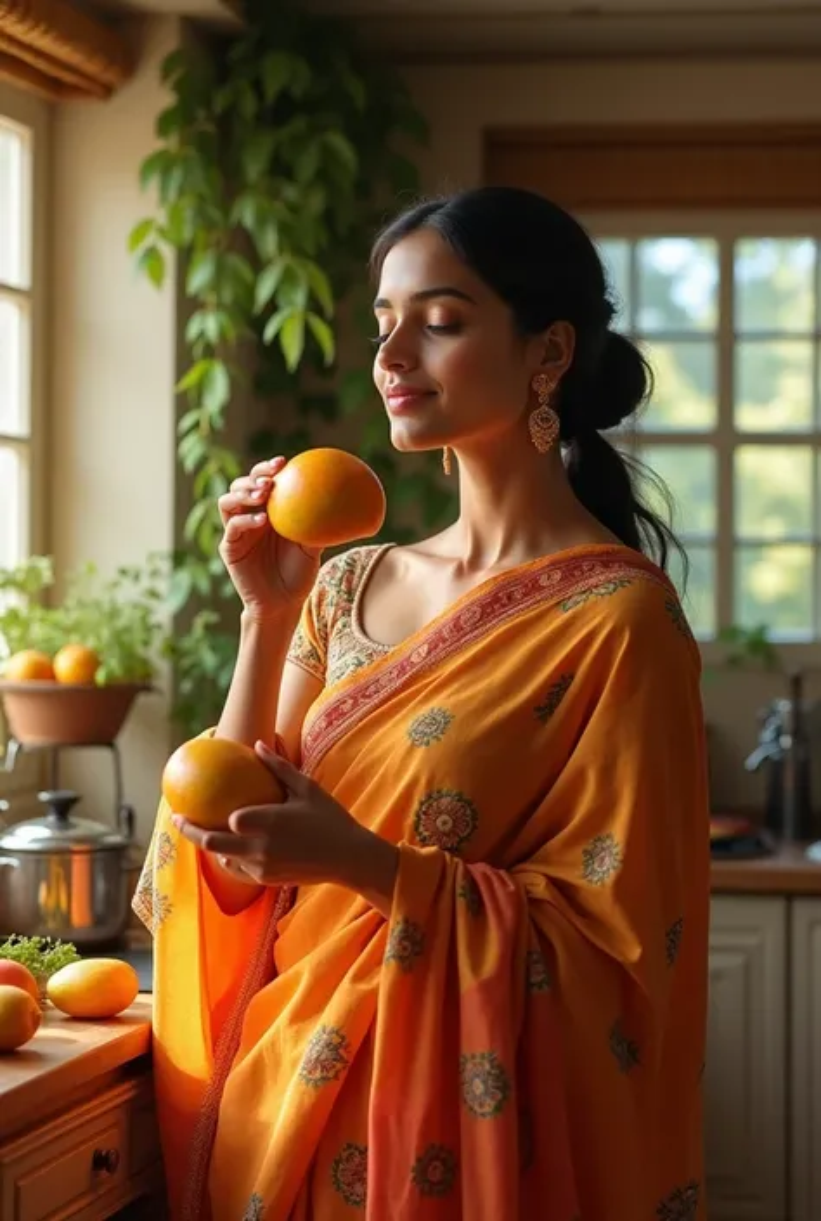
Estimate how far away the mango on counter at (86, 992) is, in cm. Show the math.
Edges: (46, 988), (139, 988)
True size ≈ 9.5 cm
Size in the image = 139 - 46 = 93 px
Focal length ≈ 1880 px
Distance from the camera = focal length × true size / size in the image = 1880 × 9.5 / 93 = 192.0 cm
